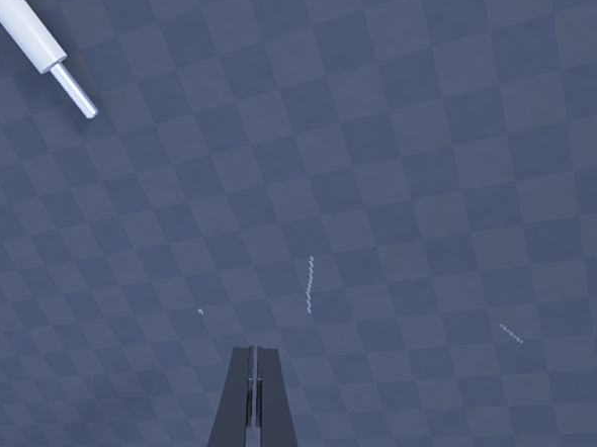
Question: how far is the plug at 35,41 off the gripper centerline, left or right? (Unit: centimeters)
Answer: left: 6.1

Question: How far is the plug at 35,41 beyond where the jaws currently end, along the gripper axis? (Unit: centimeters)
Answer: 2.5

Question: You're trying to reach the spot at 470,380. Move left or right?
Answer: right

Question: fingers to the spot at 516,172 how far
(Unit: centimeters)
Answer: 8.4

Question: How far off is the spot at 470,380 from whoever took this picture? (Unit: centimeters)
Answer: 17.9

